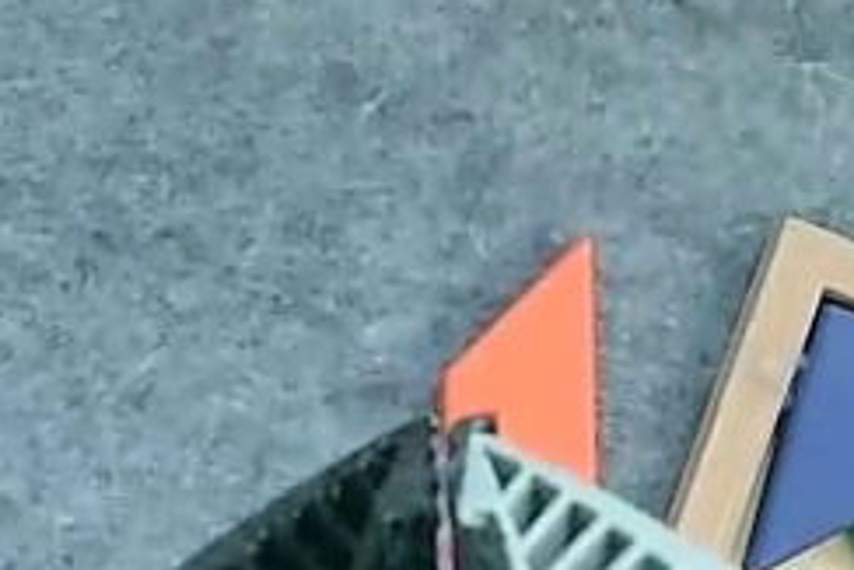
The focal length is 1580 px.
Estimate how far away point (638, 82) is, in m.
0.28
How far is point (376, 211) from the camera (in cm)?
27.1
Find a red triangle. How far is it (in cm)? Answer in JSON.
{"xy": [526, 375], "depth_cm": 26.1}
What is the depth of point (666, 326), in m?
0.27
